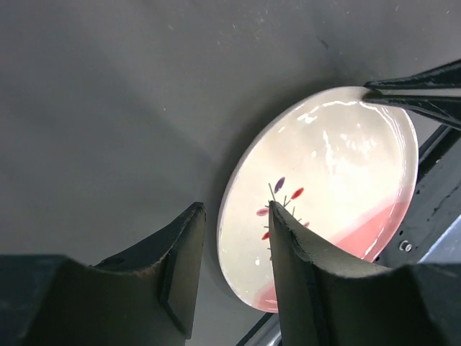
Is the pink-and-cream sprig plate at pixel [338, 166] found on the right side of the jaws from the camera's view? yes
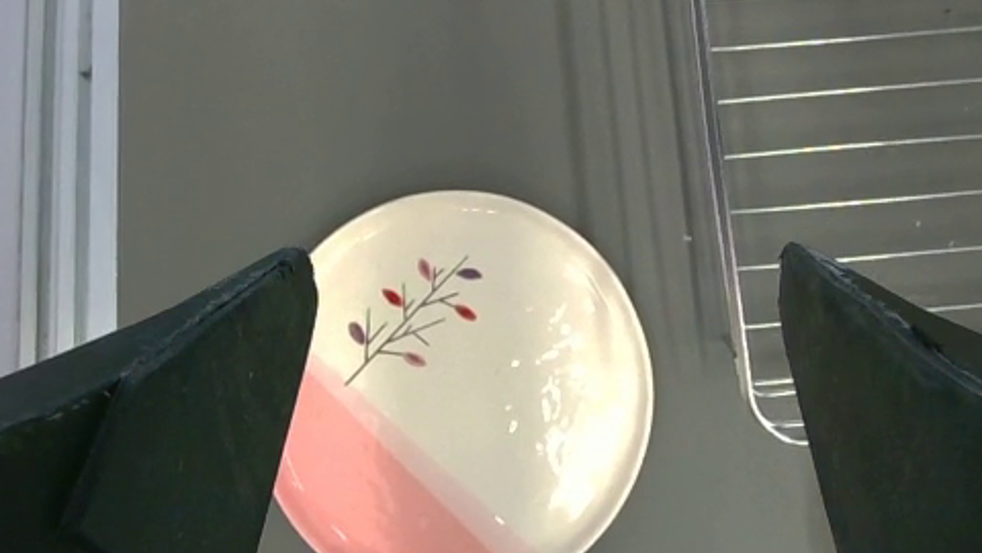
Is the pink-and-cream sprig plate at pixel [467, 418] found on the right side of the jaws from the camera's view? no
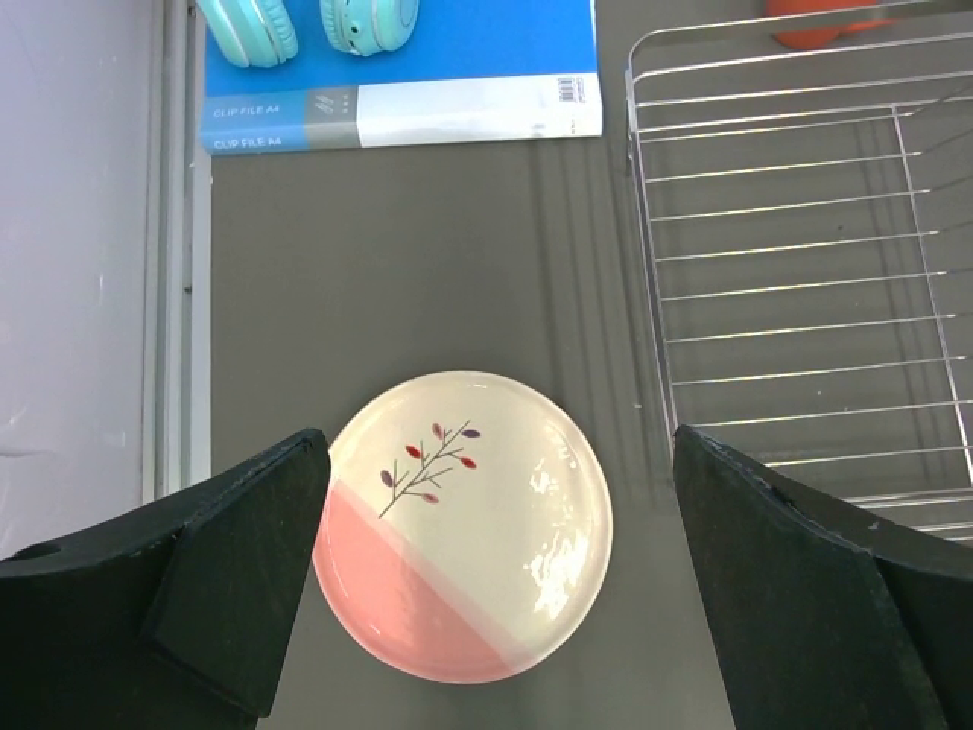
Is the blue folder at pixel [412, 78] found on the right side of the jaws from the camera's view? no
